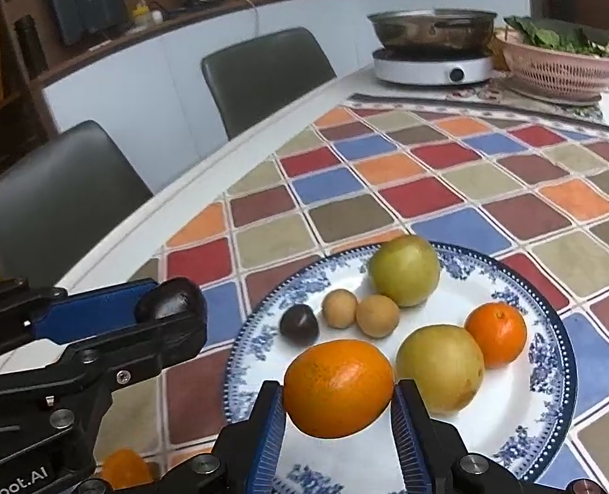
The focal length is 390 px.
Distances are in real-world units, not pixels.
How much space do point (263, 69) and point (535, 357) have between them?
87.2 centimetres

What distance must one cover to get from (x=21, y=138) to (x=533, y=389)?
4.395ft

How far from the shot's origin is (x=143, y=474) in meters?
0.184

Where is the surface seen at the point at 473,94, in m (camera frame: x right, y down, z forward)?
(0.305, -0.292, 0.635)

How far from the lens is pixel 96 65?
0.832 metres

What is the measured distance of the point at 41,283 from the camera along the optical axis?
685 mm

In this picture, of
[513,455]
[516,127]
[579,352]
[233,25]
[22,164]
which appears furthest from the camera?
[233,25]

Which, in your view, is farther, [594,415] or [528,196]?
[528,196]

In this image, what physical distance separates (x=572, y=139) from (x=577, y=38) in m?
0.352

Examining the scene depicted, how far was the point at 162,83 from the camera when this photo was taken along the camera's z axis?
1.018 meters

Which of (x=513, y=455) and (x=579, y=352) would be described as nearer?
(x=513, y=455)

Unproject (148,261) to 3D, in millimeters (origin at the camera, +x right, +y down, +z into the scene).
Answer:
(-167, 12, 394)

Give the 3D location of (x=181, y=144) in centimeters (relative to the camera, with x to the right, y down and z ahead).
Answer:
(-38.0, -32.1, 113.0)

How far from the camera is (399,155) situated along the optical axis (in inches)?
18.30

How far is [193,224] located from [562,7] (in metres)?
2.252

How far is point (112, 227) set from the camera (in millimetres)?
785

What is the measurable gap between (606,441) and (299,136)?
21.43 inches

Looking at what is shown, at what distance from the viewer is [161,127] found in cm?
105.4

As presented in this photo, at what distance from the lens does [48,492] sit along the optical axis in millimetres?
61

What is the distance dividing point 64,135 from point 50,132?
0.146 meters

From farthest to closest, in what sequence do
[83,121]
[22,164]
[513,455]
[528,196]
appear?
[83,121], [22,164], [528,196], [513,455]

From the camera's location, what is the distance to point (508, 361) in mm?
196

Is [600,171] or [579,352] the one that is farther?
[600,171]
